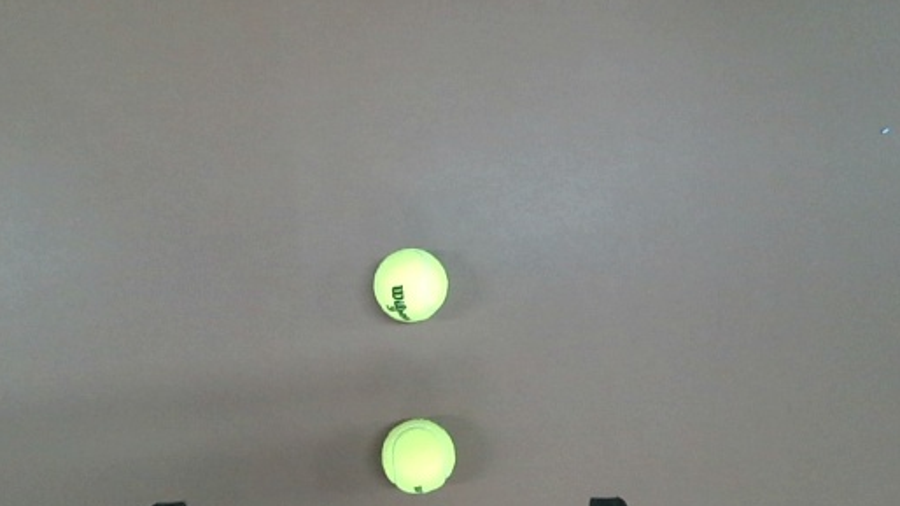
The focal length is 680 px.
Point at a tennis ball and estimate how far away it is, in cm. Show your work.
Pixel: (408, 284)
Edges: (373, 285), (447, 285)
Size in pixels = 447 - 373 = 74 px
Real size ~ 6.6 cm
Depth = focal length * real size / size in pixels = 680 * 6.6 / 74 = 60.6 cm
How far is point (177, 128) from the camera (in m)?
0.656
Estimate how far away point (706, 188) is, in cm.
65.9
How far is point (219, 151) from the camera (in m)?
0.656
